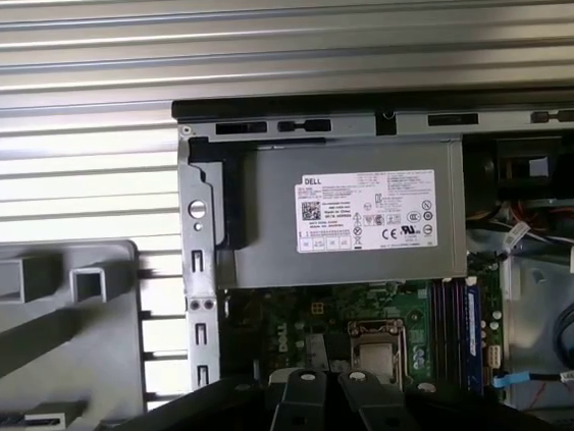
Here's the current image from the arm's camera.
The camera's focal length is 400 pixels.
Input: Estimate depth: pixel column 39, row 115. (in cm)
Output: 38.2
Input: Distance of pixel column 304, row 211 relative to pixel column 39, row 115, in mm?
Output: 305
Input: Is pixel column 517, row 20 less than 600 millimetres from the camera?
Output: yes
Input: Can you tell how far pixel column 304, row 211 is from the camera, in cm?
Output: 22.2
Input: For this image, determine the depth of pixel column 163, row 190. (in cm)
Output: 38.0
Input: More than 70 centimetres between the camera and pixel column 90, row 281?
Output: no
